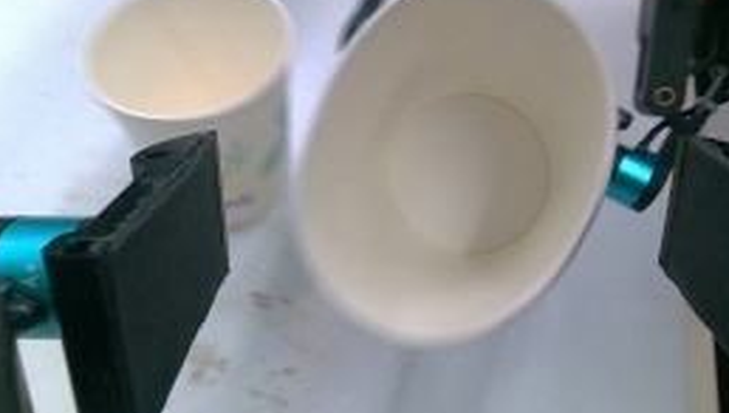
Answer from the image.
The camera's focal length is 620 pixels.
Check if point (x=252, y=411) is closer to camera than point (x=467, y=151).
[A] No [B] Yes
A
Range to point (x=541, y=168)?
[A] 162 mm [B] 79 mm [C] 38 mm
A
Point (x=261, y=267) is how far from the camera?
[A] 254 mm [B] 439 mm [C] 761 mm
A
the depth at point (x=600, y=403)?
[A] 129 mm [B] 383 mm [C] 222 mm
C
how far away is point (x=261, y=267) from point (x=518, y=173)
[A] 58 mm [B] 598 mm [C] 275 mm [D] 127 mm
D
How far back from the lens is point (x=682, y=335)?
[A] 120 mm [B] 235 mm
B
